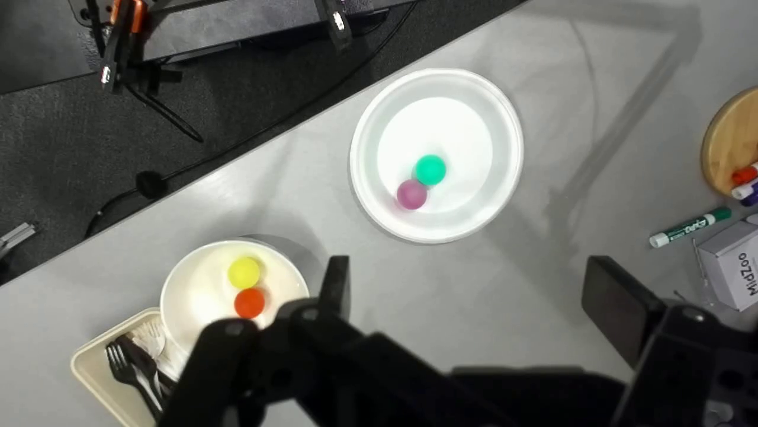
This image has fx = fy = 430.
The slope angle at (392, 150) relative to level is 2 deg.
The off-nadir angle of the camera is 17 deg.
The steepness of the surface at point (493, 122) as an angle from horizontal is 42 deg.
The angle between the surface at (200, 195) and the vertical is 90 deg.
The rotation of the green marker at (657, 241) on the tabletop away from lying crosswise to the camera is 22 deg.
